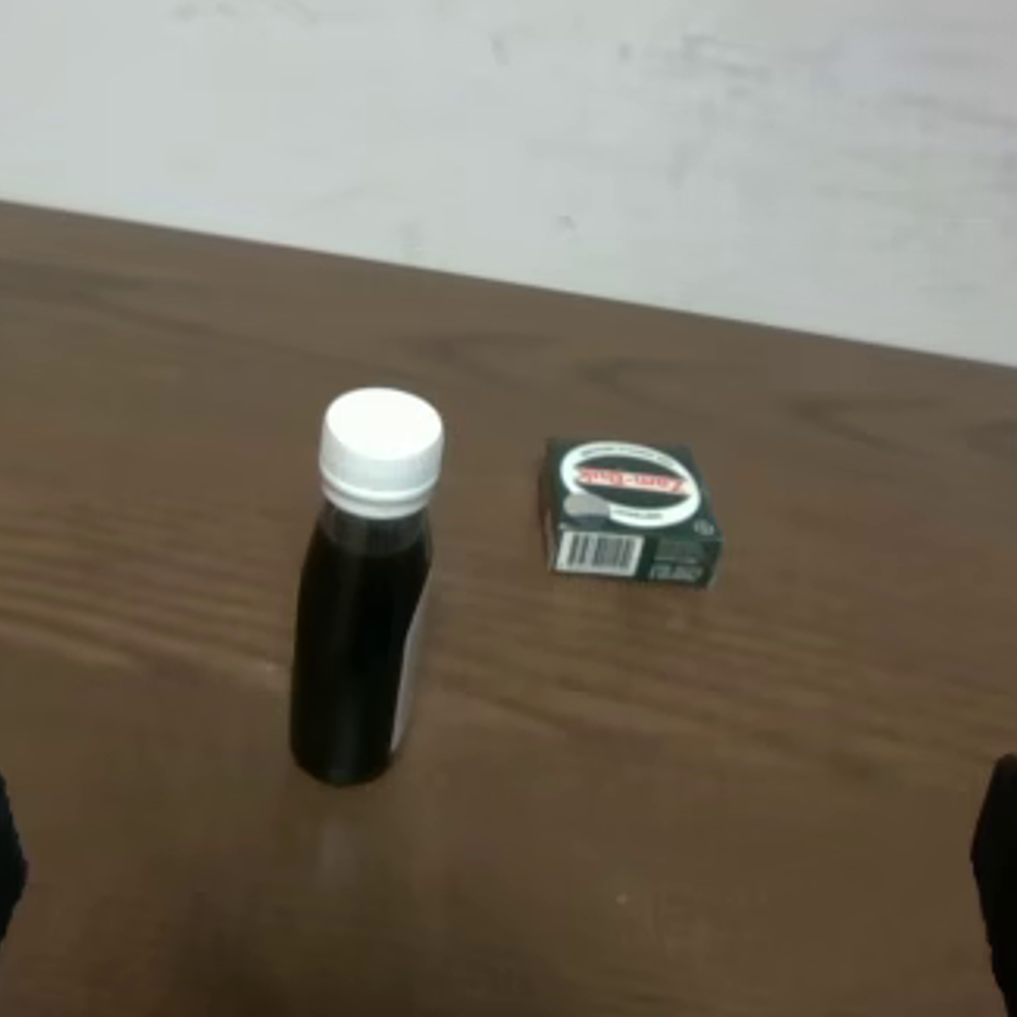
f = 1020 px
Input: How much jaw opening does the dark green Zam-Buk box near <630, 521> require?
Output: Probably around 6.5 centimeters.
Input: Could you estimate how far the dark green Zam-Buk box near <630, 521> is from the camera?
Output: Looks like 38.1 centimeters.
